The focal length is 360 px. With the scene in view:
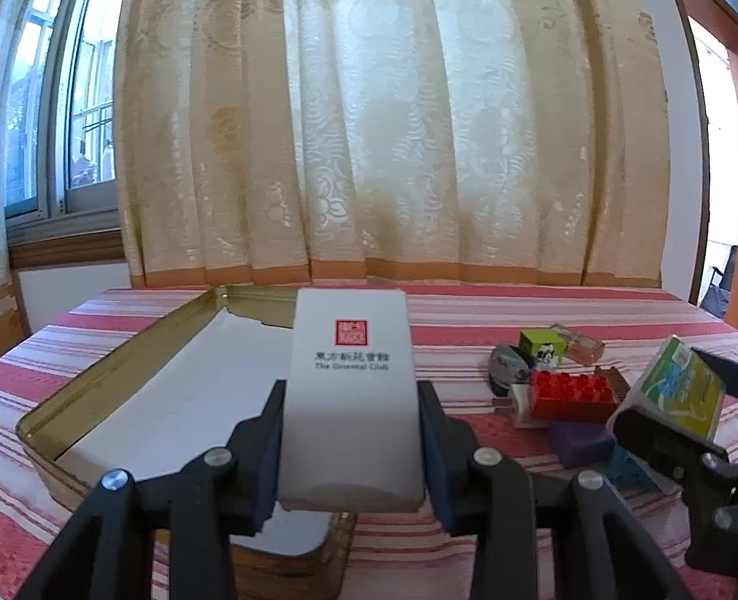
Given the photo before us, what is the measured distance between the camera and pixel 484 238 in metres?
0.567

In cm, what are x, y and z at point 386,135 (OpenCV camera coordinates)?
(2.8, -25.3, 50.2)

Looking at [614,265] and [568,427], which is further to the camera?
[614,265]

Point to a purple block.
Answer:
(580, 441)

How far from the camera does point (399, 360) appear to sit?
11.2 cm

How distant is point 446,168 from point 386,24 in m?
0.259

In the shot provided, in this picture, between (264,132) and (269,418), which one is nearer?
(269,418)

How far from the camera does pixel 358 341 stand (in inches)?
4.53

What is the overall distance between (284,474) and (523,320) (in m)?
0.422

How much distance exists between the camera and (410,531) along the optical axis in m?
0.153

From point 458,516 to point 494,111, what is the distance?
1.874 feet

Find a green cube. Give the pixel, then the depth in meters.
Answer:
[541, 345], 0.304 meters

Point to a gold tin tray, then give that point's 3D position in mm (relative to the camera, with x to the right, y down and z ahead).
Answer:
(91,397), at (-197, 70, 187)

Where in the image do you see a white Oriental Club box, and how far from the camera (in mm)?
(353, 391), 103 mm

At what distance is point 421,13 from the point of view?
409mm

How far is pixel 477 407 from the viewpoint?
0.855 feet

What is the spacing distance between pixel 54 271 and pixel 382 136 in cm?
75.2

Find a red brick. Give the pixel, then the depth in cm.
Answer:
[574,396], 20.5 cm

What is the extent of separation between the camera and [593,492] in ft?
0.196

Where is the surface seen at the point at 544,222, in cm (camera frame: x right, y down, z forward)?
(31.3, -13.7, 56.2)

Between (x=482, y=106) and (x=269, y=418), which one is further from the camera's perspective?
(x=482, y=106)

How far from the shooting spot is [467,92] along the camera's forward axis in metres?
0.480
